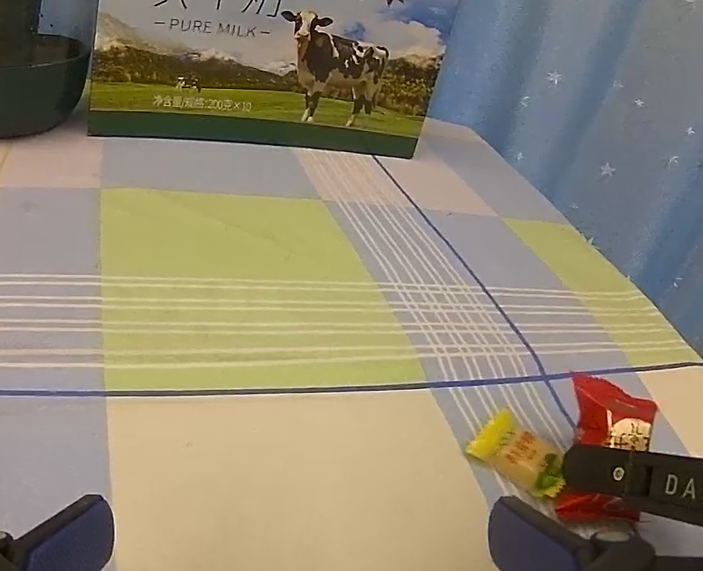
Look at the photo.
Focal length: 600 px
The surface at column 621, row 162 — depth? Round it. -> Maybe 0.73 m.
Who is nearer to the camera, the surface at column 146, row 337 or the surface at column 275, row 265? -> the surface at column 146, row 337
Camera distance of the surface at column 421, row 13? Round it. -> That's 0.45 m.
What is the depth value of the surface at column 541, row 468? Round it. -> 0.25 m from the camera.
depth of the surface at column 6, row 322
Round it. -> The surface at column 6, row 322 sits about 0.24 m away.
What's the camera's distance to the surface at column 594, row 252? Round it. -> It's roughly 0.47 m from the lens.
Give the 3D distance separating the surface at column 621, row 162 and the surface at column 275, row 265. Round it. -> Roughly 0.59 m in a straight line.
